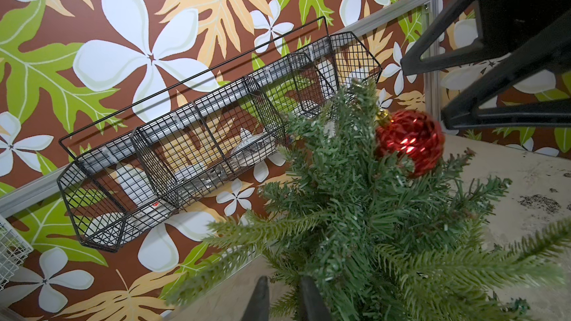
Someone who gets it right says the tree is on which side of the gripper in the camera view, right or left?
right
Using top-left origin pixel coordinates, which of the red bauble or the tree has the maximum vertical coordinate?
the tree
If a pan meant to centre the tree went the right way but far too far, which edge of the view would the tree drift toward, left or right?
left
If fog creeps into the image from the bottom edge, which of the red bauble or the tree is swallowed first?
the tree
